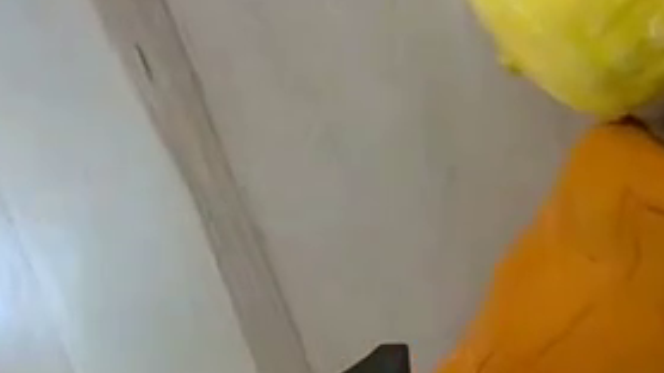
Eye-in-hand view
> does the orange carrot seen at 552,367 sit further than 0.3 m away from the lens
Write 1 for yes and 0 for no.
0
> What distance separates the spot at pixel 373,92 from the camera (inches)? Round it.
6 in or so.
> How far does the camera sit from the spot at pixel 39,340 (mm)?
Looks like 188 mm.
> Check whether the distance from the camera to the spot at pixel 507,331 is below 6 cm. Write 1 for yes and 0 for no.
0
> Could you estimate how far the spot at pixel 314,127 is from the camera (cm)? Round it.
Somewhere near 16 cm.
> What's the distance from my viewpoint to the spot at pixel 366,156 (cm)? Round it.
15 cm, roughly.
